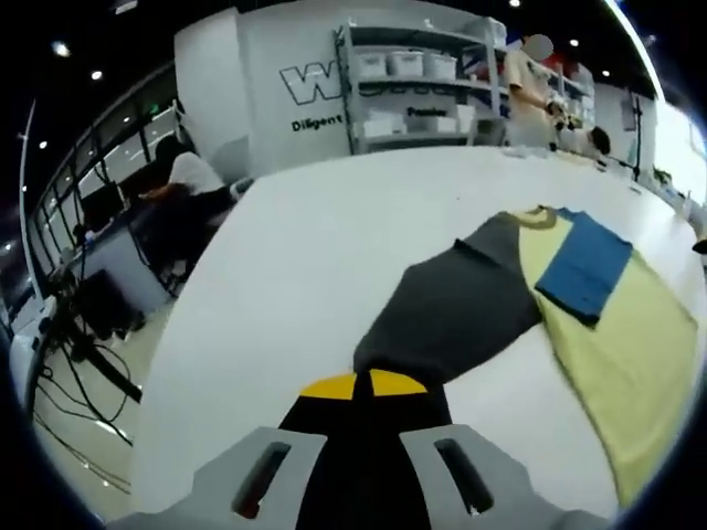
How far away does the spot at pixel (491, 440) sit from the point where this was shot in mm? -> 102 mm
What depth would a depth sensor at the camera report for the spot at pixel (172, 188) in mm? -> 1261 mm
Give me the depth of the seated person at (188, 177). Use mm. -> 1320 mm
is the spot at pixel (256, 309) further away than 100 mm from cam
Reply YES or NO. -> YES
what's the real distance the seated person at (188, 177) to the spot at pixel (346, 292)
Use mm. -> 1790 mm
How far is the spot at pixel (491, 440) located from the spot at pixel (493, 109) in mm? -> 2731 mm
